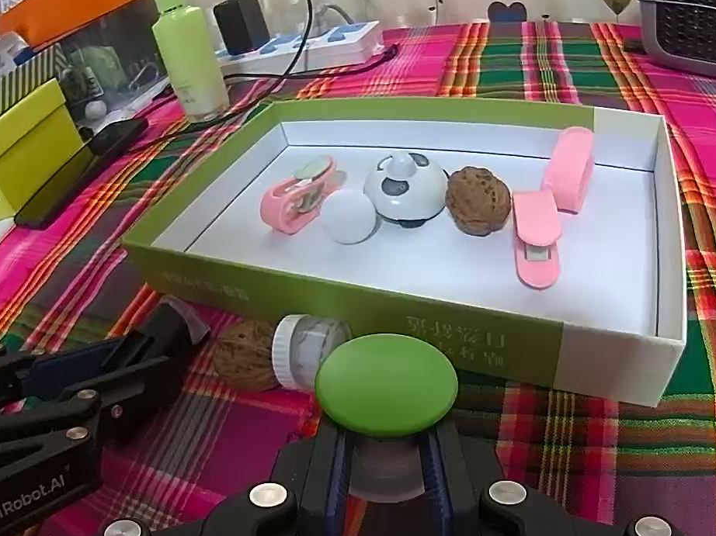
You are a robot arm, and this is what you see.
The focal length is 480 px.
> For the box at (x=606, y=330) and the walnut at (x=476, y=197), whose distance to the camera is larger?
That would be the walnut.
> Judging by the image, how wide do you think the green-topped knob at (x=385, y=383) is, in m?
Approximately 0.033 metres.
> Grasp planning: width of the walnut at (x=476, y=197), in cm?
2.8 centimetres
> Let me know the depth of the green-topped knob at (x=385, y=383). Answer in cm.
Estimated at 10.9 centimetres.
